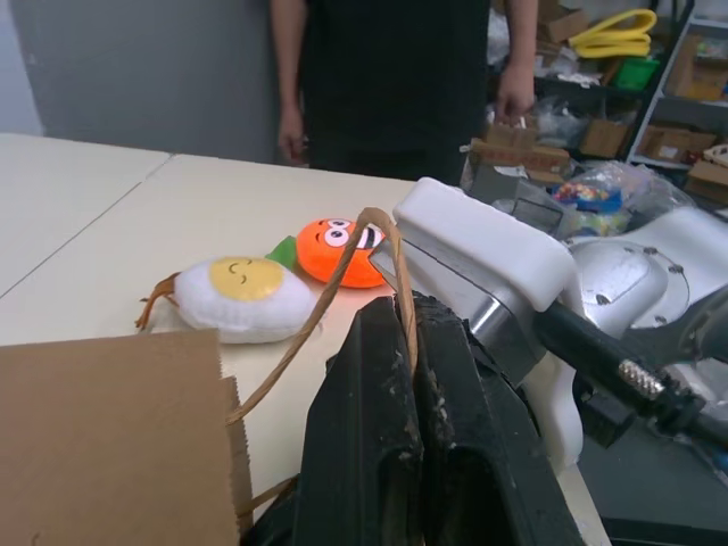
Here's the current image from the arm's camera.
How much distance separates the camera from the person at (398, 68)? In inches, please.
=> 33.5 in
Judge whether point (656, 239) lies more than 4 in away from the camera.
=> yes
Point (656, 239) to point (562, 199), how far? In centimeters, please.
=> 136.8 cm
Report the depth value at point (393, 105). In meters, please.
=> 0.865 m
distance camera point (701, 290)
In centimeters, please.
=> 18.0 cm
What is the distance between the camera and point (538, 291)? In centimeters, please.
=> 10.0 cm
